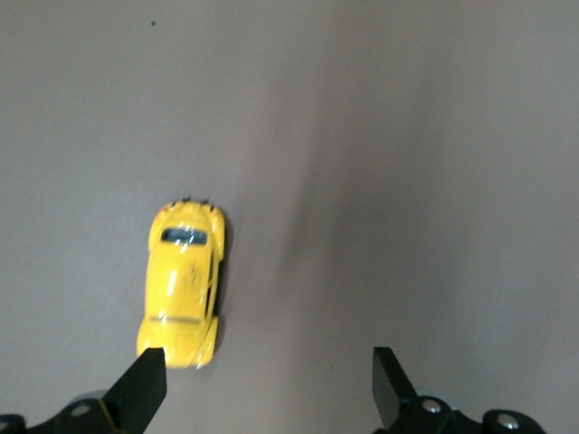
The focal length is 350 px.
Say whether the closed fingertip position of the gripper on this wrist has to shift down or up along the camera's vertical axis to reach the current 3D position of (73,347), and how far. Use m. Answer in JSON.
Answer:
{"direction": "down", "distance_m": 0.022}

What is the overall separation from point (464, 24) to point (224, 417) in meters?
0.340

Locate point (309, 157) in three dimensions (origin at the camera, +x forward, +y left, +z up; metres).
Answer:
(0.250, -0.012, 0.045)

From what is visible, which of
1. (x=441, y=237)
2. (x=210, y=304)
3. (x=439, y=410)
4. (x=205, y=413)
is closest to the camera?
(x=439, y=410)

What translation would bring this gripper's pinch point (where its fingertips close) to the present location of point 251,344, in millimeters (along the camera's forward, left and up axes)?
(84, 18, -26)

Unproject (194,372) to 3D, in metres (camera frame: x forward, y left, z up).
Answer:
(0.243, 0.069, -0.105)

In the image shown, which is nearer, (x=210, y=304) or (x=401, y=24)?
(x=210, y=304)

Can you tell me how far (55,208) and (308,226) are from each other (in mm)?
169

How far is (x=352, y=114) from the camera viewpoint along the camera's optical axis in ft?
0.833

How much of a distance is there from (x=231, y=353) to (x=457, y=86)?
0.260 meters

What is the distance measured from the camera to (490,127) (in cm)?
27.0

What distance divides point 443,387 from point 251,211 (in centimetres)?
20.2

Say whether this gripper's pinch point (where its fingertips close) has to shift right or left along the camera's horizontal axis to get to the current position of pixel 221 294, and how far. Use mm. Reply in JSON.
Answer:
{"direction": "left", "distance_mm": 39}

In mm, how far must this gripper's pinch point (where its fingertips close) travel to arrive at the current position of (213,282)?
71

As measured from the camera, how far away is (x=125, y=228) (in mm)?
234

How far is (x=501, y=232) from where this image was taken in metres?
0.274

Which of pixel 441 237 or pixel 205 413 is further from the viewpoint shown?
pixel 441 237

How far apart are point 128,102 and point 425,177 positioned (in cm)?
21.7

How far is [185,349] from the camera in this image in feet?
0.694

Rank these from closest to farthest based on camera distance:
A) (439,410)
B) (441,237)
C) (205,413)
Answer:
(439,410), (205,413), (441,237)

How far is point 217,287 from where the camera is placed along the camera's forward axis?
24.4 cm

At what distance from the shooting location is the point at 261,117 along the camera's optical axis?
24.5 centimetres

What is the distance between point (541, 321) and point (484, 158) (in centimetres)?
14.1

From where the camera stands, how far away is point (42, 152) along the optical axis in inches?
8.86

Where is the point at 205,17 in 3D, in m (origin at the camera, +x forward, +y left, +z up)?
(0.237, 0.059, 0.139)

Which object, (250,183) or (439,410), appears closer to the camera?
(439,410)

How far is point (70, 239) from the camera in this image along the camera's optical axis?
229 millimetres
